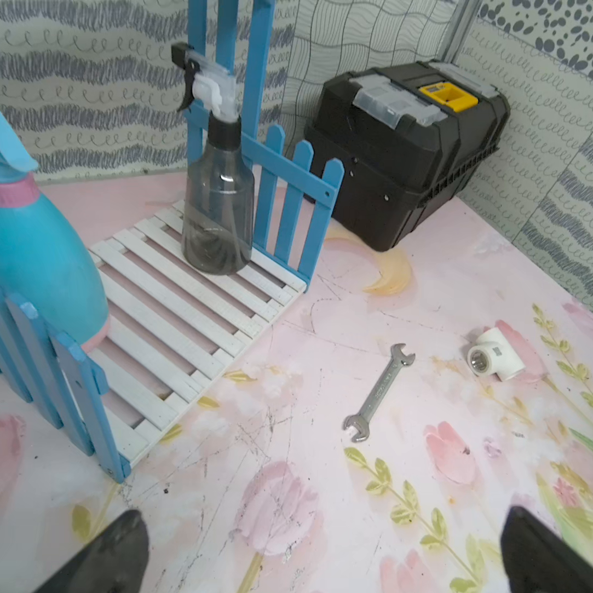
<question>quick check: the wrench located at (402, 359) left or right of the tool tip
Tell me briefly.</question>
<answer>Confirmed: right.</answer>
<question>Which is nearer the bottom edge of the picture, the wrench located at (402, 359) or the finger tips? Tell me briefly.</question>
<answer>The finger tips are closer to the bottom edge than the wrench located at (402, 359).</answer>
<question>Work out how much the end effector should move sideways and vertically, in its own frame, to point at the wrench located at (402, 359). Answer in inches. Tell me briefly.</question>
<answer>Go 3.9 inches to the right and 6.4 inches down.</answer>
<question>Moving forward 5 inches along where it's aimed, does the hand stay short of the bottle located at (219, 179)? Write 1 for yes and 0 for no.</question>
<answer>1</answer>
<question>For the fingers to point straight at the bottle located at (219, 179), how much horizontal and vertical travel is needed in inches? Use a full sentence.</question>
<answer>The move is 4.1 inches to the left and 1.5 inches up.</answer>
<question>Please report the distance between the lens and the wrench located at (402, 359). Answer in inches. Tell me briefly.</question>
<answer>18.3 inches, roughly.</answer>
